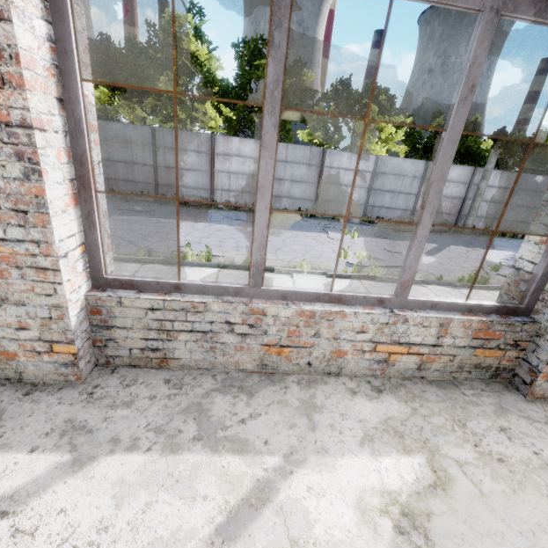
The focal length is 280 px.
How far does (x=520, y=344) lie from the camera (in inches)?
104

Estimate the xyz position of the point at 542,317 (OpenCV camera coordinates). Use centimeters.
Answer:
(243, 39, 254)

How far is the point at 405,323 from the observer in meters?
2.45

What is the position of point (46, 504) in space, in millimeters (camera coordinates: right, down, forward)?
(-1207, 1221, 1505)

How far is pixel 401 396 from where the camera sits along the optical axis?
2.49 meters

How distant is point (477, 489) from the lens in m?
1.82

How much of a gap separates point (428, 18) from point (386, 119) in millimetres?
88690

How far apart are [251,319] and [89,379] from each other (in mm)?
1392

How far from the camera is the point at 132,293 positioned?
2249 millimetres

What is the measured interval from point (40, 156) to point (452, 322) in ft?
10.6

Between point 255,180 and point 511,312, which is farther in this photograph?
point 255,180

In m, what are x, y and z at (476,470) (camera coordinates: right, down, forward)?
(1.39, 1.35, 1.94)

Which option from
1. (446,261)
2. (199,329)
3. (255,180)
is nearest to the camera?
(199,329)

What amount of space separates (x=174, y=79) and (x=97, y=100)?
18.7 feet

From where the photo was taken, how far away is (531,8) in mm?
1724

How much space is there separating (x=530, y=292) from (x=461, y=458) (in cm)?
163

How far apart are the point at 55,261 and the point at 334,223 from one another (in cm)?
1456

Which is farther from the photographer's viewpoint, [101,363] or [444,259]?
[444,259]

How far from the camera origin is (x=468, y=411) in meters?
2.42

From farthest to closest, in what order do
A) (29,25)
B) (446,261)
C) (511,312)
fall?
(446,261)
(511,312)
(29,25)

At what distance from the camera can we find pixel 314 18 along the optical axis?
6775 centimetres

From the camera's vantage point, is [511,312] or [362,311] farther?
[511,312]

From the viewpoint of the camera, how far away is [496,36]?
2779 inches
